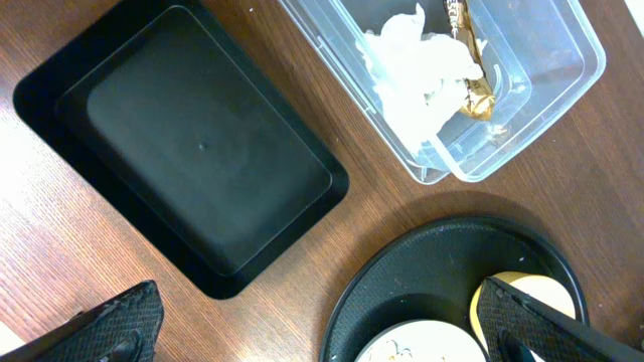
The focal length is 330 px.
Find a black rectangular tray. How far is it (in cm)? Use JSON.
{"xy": [151, 104], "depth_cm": 33.4}
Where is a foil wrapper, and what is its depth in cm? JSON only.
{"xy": [477, 109], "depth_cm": 36.7}
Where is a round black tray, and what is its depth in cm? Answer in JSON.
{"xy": [417, 283], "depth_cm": 39.8}
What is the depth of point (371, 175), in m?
0.381
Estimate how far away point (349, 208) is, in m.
0.380
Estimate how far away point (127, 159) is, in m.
0.334
